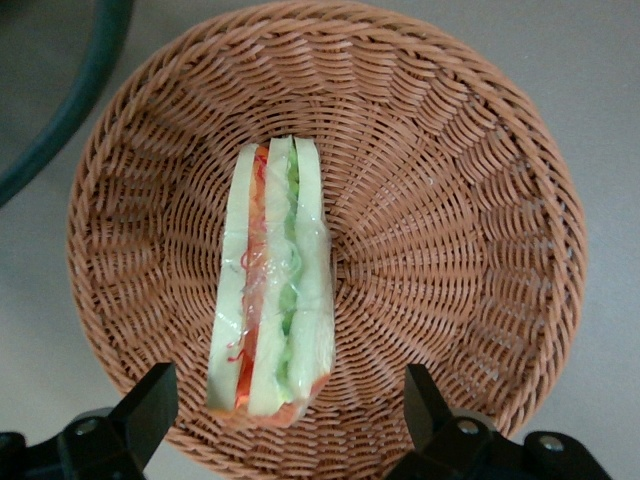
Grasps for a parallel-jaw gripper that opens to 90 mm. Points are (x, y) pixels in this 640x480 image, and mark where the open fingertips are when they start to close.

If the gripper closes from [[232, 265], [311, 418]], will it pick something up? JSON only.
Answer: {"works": false, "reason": "slips"}

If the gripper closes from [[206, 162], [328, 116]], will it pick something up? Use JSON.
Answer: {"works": false, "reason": "slips"}

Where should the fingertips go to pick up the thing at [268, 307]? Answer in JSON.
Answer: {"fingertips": [[206, 329], [340, 333]]}

